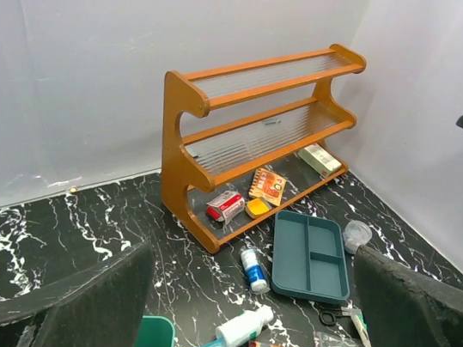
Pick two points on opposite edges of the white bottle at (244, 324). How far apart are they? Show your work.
Real size ≈ 4.3 cm
Edges: (239, 315), (253, 338)
Size in pixels = √((253 - 239)² + (338 - 315)²) = 27 px
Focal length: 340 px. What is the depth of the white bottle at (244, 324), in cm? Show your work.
Distance = focal length × real size / size in pixels = 340 × 4.3 / 27 = 54.1 cm
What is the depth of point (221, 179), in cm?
60.7
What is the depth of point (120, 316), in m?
0.115
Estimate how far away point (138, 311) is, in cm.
13.2
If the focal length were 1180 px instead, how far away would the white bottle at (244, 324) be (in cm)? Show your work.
Distance = focal length × real size / size in pixels = 1180 × 4.3 / 27 = 187.9 cm
